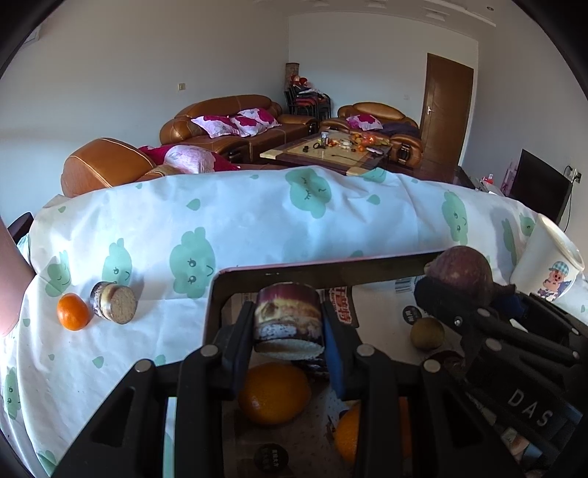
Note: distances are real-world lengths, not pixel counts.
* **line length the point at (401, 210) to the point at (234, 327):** 0.188 meters
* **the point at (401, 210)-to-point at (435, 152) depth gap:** 2.979 meters
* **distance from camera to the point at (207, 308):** 0.118 meters
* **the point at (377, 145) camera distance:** 1.831 meters
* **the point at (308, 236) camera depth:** 0.197 meters
